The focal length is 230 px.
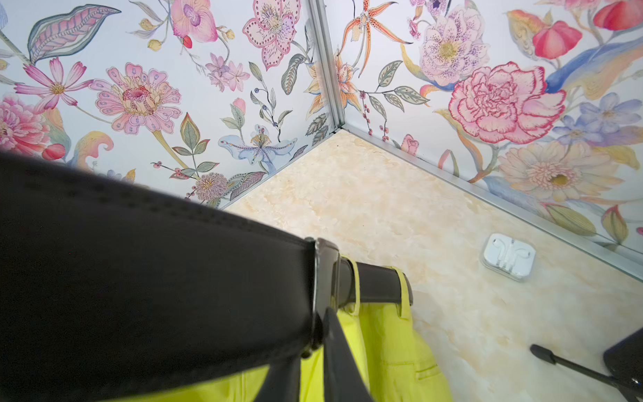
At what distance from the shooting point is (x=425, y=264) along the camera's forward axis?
15.96 inches

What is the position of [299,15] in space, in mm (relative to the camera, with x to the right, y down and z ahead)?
(-56, -439, 575)

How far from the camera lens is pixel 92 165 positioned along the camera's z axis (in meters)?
0.482

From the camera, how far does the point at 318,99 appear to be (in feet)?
2.384

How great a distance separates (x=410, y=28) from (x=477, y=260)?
1.309 ft

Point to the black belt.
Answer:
[166,281]

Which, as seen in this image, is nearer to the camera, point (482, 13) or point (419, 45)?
point (482, 13)

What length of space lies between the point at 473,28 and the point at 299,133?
0.501 meters

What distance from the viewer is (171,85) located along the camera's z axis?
0.497 metres

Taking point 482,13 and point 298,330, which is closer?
point 298,330

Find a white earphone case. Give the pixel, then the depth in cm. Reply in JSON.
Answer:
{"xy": [510, 256], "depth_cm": 36.8}

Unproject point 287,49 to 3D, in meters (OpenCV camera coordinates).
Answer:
(-0.091, -0.372, 0.601)

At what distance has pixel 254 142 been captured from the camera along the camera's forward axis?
26.64 inches

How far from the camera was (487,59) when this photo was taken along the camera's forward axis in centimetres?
36.1

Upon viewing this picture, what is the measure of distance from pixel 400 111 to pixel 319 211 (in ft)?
0.966

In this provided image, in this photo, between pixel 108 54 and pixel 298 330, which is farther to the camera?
pixel 108 54

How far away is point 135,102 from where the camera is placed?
47.6 centimetres

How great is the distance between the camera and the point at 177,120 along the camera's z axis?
53.8 cm

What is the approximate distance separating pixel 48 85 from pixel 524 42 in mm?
770
